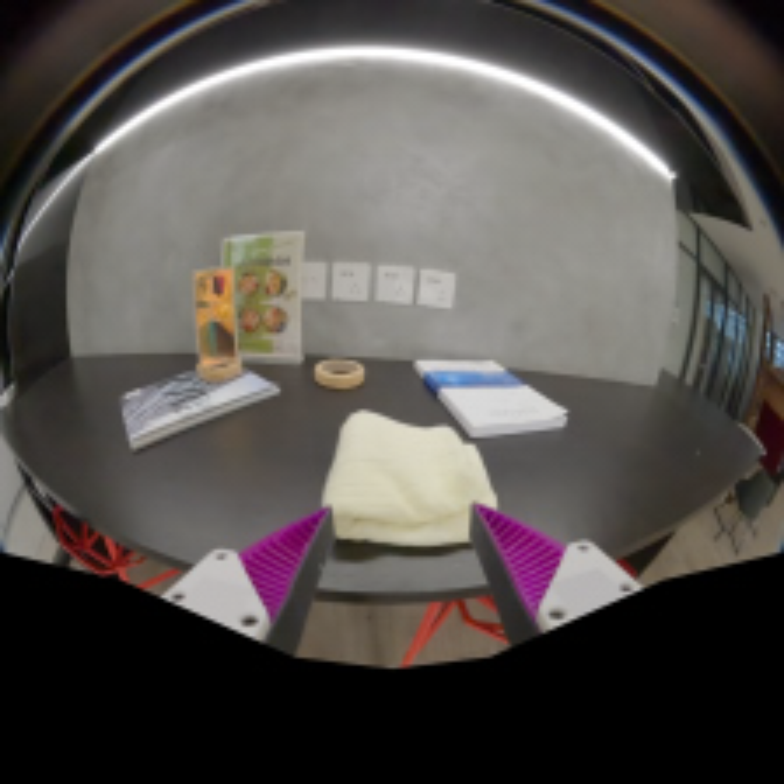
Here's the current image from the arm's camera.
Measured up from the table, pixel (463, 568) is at 0.000 metres.
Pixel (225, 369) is 0.031 metres above the table.
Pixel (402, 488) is 0.045 metres above the table.
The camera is 0.249 metres above the table.
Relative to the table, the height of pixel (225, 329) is 0.110 metres.
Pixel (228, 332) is 0.103 metres above the table.
